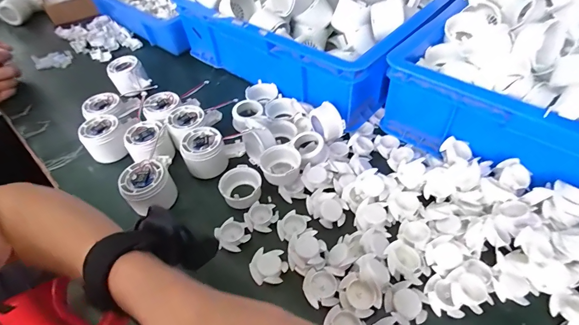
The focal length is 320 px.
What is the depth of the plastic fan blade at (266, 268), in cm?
35.3
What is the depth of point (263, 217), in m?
0.398
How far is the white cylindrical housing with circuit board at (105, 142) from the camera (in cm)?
48.3
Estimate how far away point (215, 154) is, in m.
0.431
